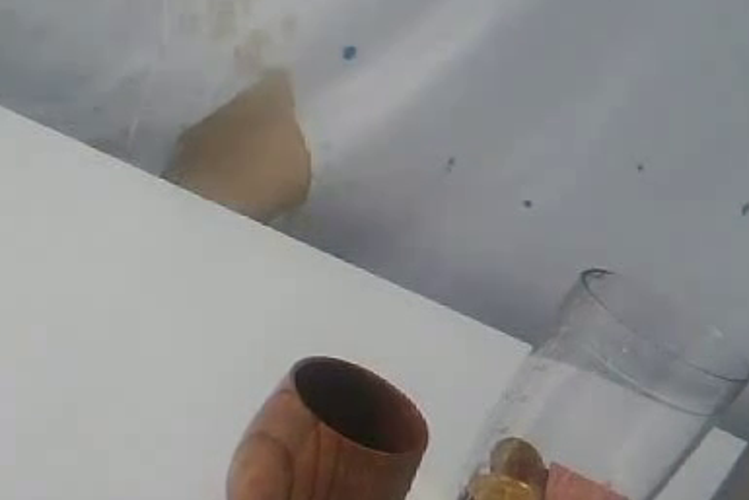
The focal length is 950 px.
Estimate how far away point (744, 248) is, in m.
0.77
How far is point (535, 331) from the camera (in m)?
0.82
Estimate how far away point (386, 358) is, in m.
0.64
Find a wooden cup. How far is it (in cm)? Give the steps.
Position in the image: (337, 442)
Endpoints: (248, 428), (402, 499)
Size in the image = √((402 − 248)² + (499 − 428)²) = 170 px
True size ≈ 6.9 cm
Depth = focal length × true size ÷ size in the image = 950 × 6.9 ÷ 170 = 38.6 cm
